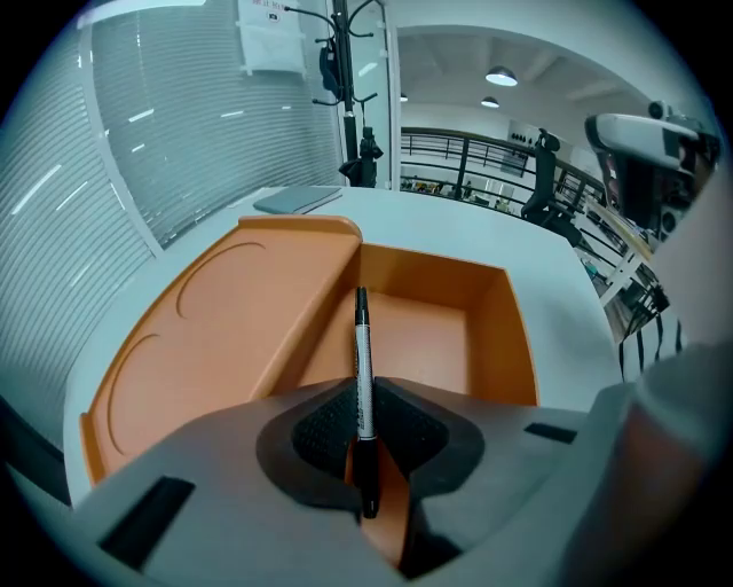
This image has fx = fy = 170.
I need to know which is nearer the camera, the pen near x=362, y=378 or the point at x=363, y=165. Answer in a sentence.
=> In this photo, of the pen near x=362, y=378 and the point at x=363, y=165, the one closer to the camera is the pen near x=362, y=378.
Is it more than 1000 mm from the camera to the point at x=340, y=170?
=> No.
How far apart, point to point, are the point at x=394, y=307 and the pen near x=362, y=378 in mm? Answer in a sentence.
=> In the real scene, the point at x=394, y=307 and the pen near x=362, y=378 are separated by 76 mm, point to point.
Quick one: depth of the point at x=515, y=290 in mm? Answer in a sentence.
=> The image puts the point at x=515, y=290 at a depth of 172 mm.
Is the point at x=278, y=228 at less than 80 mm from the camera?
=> No.
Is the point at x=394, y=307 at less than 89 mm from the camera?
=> No.
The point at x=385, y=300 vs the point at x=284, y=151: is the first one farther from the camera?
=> No.
